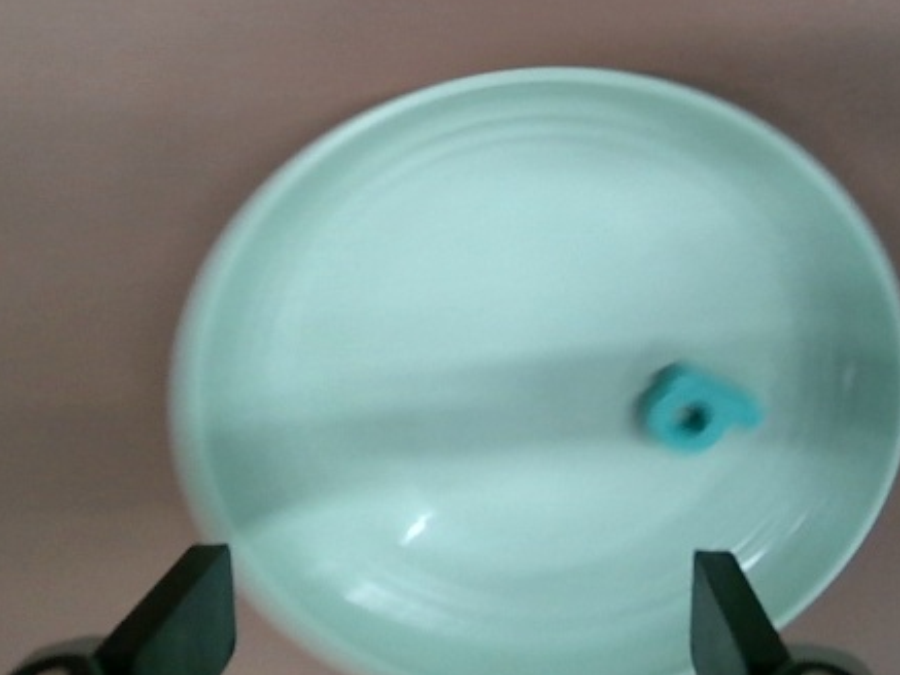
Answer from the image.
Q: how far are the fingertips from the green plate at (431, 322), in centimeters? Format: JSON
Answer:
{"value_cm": 8.0}
